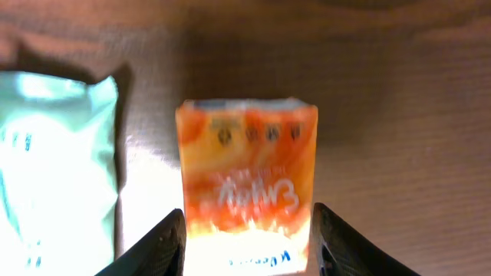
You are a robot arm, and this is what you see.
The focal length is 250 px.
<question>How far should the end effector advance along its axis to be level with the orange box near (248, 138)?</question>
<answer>About 0.6 cm.</answer>
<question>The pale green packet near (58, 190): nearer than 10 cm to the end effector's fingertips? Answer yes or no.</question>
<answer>Yes.</answer>
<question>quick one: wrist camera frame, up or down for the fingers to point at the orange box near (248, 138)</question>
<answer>Up.</answer>
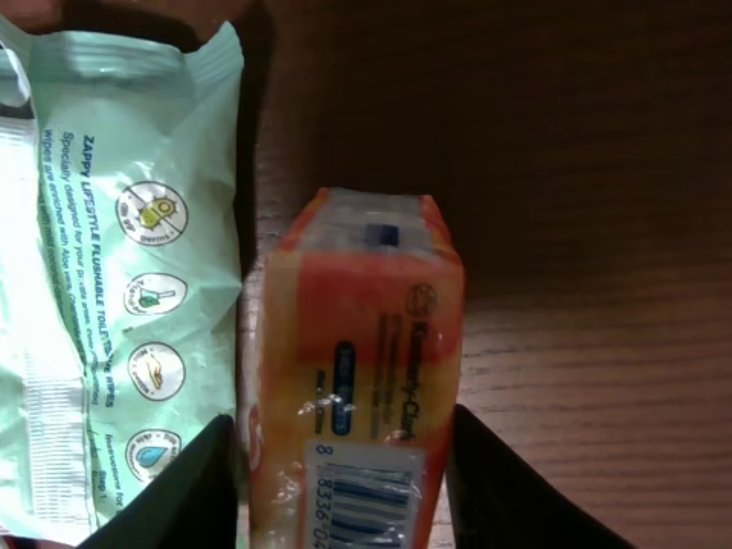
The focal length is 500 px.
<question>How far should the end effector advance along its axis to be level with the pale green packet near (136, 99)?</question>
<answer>About 2.1 cm.</answer>
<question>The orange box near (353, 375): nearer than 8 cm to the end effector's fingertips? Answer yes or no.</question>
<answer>Yes.</answer>
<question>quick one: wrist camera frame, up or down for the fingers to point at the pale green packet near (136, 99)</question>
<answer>Up.</answer>
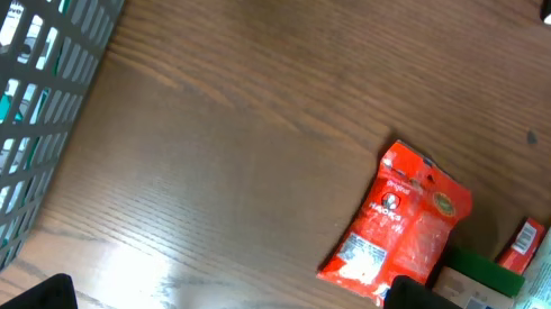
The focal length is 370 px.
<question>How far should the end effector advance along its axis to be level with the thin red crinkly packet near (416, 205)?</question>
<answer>About 24.7 cm.</answer>
